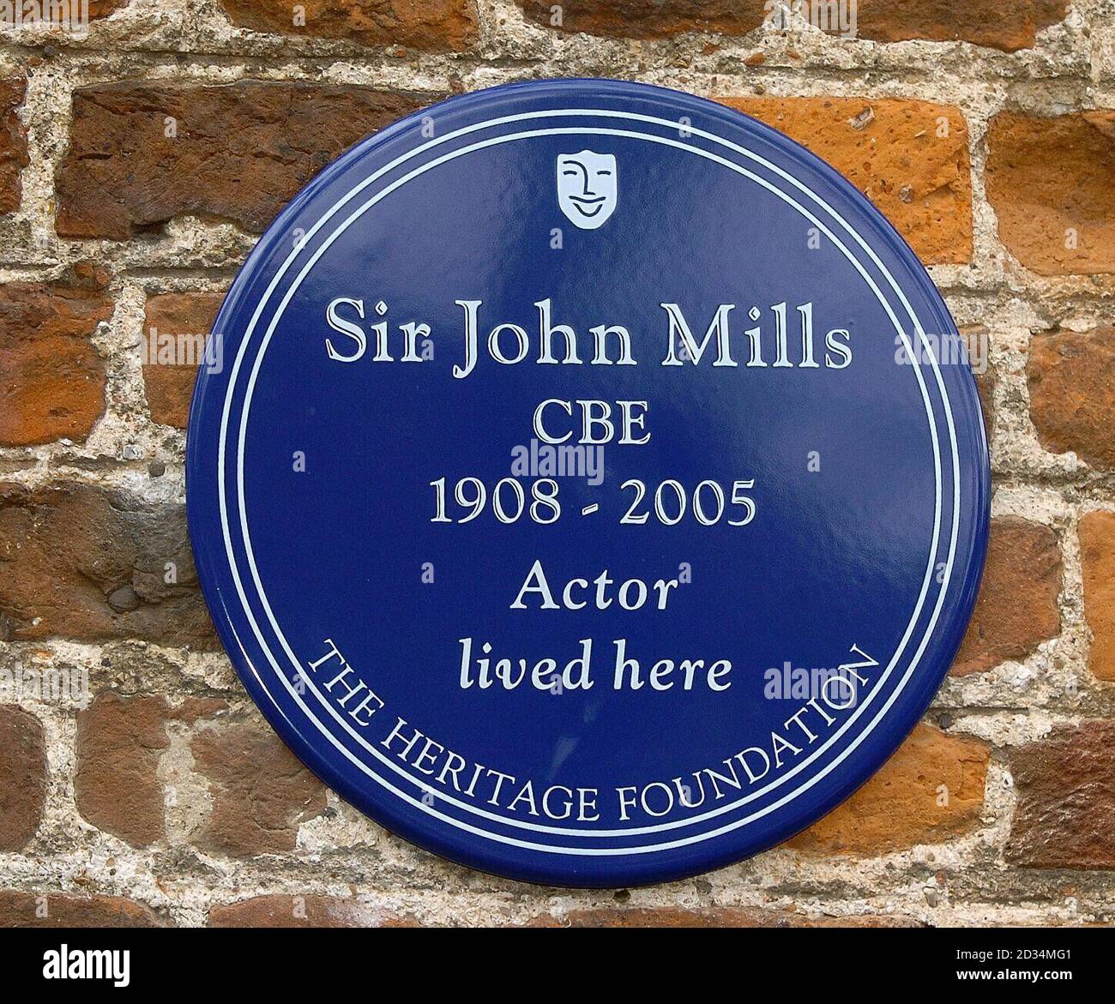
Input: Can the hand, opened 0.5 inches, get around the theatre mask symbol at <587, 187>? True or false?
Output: false
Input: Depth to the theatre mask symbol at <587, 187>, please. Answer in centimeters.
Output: about 83.7 centimeters
